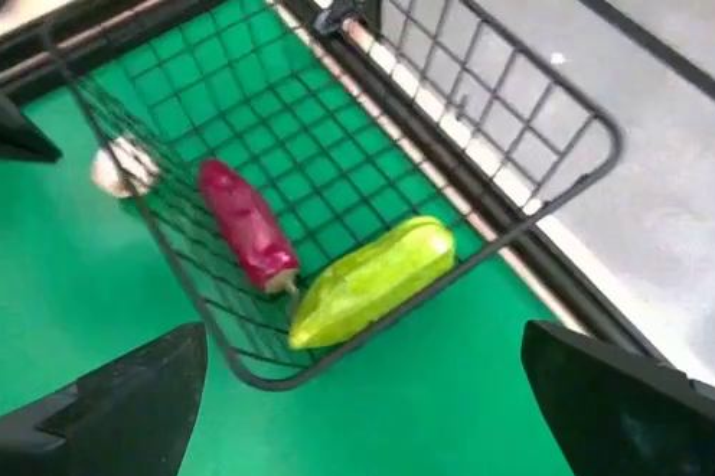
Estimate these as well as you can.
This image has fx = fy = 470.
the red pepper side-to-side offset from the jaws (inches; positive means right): -3
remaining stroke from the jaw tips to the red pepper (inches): 9
